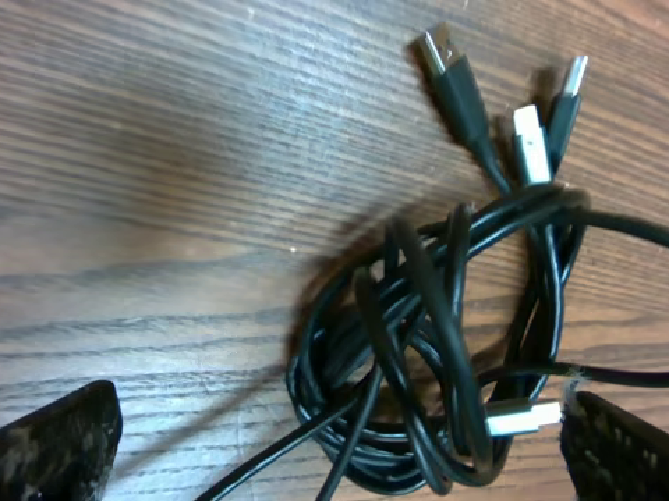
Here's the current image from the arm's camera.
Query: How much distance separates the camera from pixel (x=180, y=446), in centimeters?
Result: 15.6 cm.
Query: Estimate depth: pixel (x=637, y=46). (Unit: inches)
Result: 6.8 in.
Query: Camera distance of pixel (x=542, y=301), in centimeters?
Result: 17.0 cm.
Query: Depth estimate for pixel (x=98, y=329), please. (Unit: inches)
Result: 5.6 in.
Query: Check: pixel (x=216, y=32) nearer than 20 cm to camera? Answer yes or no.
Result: Yes.
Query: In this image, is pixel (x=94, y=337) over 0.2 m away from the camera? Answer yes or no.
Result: No.
